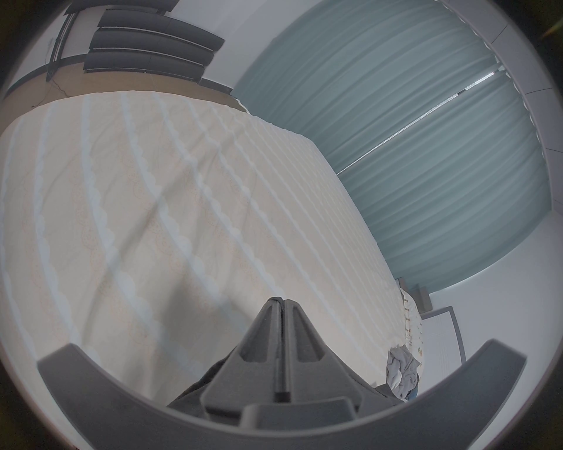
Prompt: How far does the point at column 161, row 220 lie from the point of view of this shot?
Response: It's 6.1 in away.

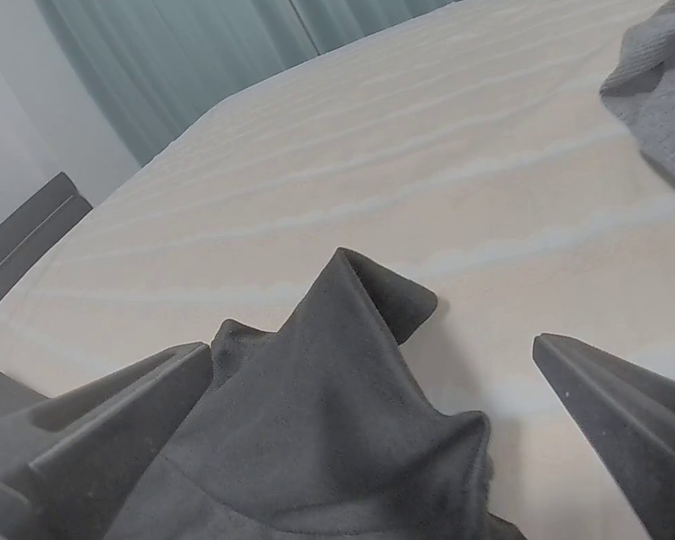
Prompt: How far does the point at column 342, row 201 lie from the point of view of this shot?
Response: It's 11.2 in away.

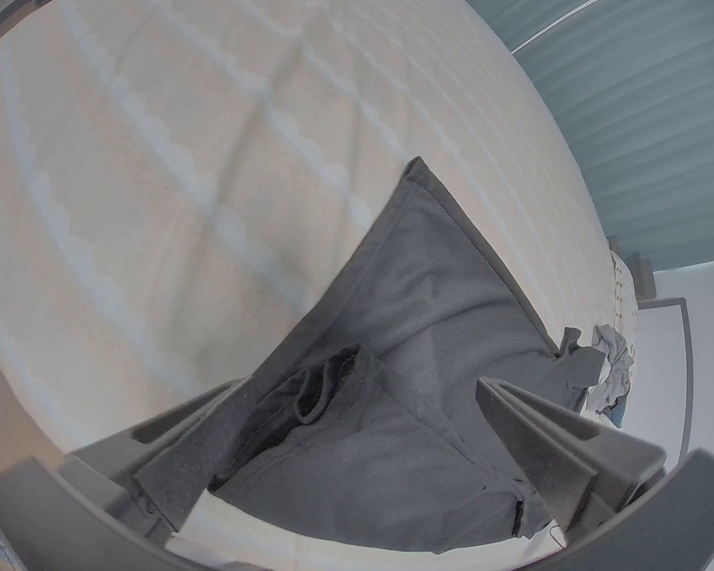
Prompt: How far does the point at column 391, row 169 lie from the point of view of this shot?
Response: It's 7.5 in away.

